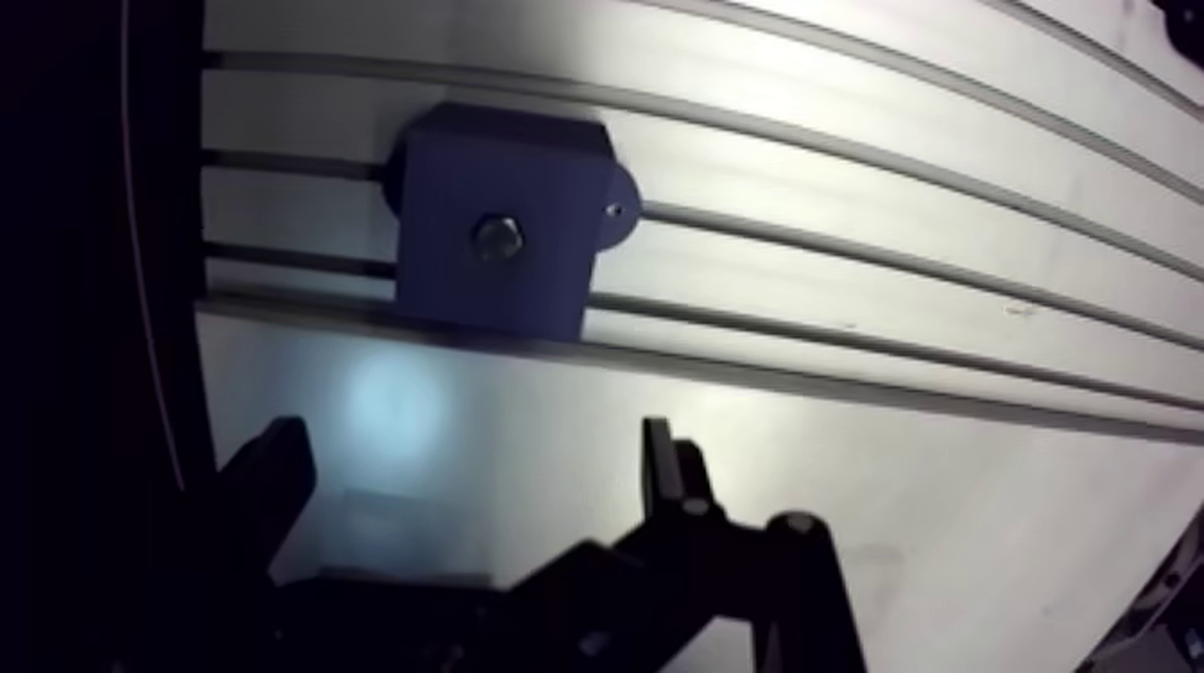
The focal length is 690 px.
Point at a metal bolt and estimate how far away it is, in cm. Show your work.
Location: (498, 242)
Endpoints: (473, 238), (522, 238)
Apparent size = 522 - 473 = 49 px
Physical size: about 1.8 cm
Depth = focal length * physical size / apparent size = 690 * 1.8 / 49 = 25.3 cm
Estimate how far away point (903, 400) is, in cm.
37.0
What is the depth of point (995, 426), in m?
0.38
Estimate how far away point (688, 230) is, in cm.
32.3
